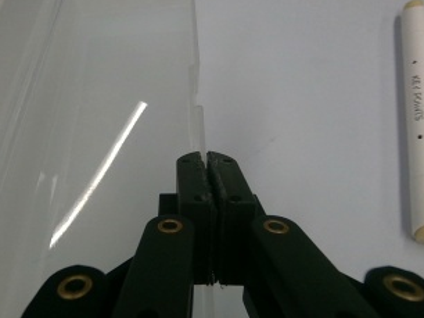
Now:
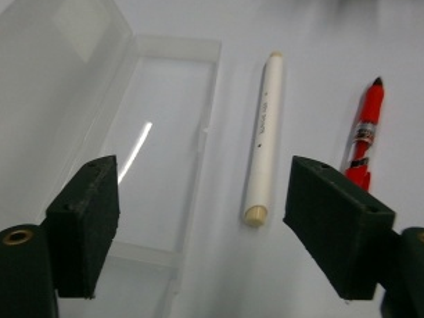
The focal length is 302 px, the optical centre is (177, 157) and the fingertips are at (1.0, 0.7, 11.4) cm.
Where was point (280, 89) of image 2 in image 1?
out of view
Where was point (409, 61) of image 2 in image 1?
out of view
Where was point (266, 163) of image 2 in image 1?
out of view
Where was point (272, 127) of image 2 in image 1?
out of view
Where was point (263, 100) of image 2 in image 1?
[412, 71]
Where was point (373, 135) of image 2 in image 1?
out of view
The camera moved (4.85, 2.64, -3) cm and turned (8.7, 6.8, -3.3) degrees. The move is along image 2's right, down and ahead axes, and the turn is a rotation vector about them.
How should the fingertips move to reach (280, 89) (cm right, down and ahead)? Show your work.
In image 1: out of view, so can't triangulate
Depth by eye ≈ 21.9 cm
Right of the camera = (x - centre x) · depth / focal length = (280 - 177) · 21.9 / 302 = 7.5 cm
Down from the camera = (y - centre y) · depth / focal length = (89 - 157) · 21.9 / 302 = -4.9 cm
From the fingertips = (right, down, depth) - fingertips = (7.5, -4.9, 21.9) - (1.0, 0.7, 11.4) = (6.5, -5.6, 10.5) cm
Between the fingers? no
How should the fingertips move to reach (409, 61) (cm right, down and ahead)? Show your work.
In image 1: out of view, so can't triangulate
Depth by eye ≈ 24.1 cm
Right of the camera ≈ 18.7 cm
Down from the camera ≈ -7.7 cm
From the fingertips = (right, down, depth) - fingertips = (18.7, -7.7, 24.1) - (1.0, 0.7, 11.4) = (17.7, -8.4, 12.7) cm
Between the fingers? no
